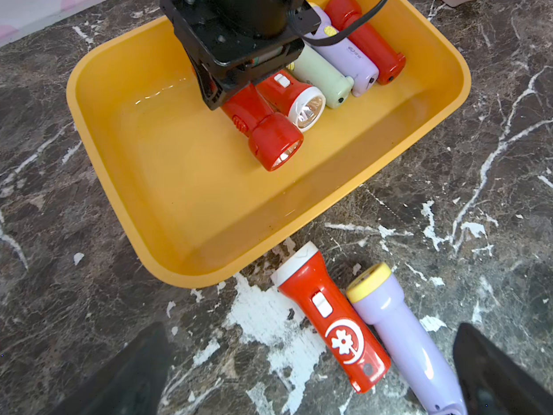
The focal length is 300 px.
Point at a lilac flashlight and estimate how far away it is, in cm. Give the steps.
Location: (409, 336)
Edge pixels: (392, 361), (430, 337)
Apparent span = √((430 - 392)² + (361 - 337)²) = 45 px
Physical span ≈ 3.7 cm
Distance = focal length · physical span / apparent span = 300 · 3.7 / 45 = 24.7 cm
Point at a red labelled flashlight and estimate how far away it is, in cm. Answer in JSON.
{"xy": [331, 319], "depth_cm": 24.3}
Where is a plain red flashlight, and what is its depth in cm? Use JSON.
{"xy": [267, 135], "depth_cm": 26.5}
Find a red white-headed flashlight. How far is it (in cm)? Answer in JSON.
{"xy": [294, 97], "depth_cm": 30.2}
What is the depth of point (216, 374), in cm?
25.3
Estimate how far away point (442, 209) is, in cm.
32.2
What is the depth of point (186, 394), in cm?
24.7
